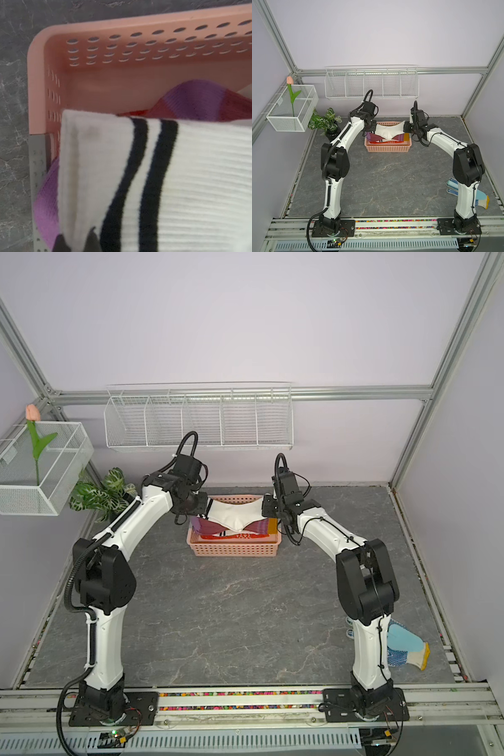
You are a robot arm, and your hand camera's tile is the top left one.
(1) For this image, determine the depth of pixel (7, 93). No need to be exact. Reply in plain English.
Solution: Pixel (7, 93) sits 21 cm from the camera.
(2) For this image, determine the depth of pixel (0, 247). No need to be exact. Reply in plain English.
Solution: Pixel (0, 247) sits 21 cm from the camera.
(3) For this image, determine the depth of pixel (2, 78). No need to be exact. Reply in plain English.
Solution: Pixel (2, 78) sits 21 cm from the camera.
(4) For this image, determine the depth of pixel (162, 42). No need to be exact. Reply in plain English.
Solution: Pixel (162, 42) sits 19 cm from the camera.
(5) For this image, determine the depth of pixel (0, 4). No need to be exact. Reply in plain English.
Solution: Pixel (0, 4) sits 21 cm from the camera.
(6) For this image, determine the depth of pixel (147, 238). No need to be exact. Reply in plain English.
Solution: Pixel (147, 238) sits 11 cm from the camera.
